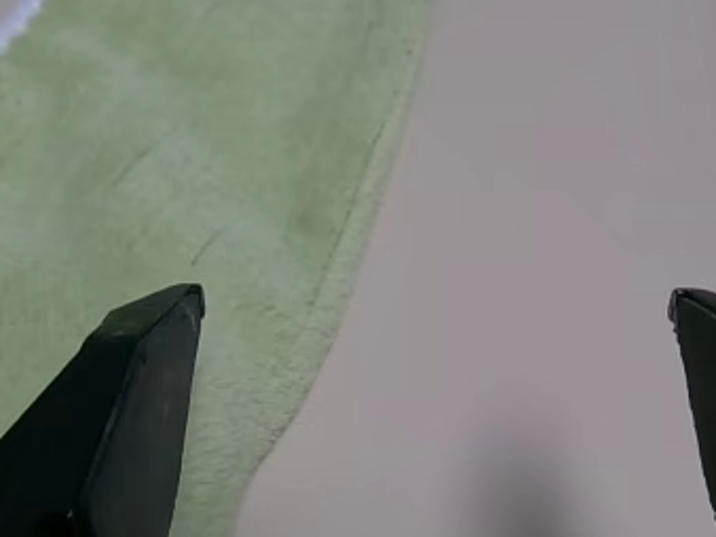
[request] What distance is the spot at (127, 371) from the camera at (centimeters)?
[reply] 9.2 centimeters
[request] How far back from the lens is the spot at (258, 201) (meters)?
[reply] 0.212 meters
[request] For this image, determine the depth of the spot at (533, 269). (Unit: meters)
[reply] 0.206 meters
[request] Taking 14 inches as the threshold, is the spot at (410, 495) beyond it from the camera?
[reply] nope
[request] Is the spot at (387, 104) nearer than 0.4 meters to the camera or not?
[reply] yep
